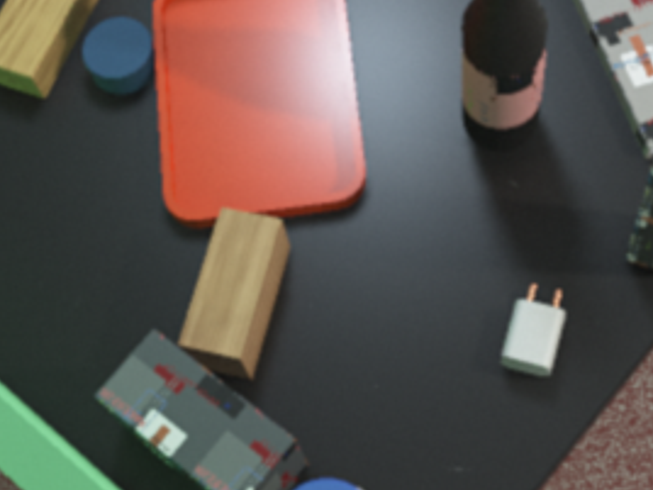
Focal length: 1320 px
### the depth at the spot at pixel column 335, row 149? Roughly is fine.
Depth: 1.05 meters.

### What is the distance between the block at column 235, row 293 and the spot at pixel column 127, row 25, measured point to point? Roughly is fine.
Close to 0.27 meters.

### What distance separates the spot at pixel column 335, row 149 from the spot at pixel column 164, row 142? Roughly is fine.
Roughly 0.14 meters in a straight line.

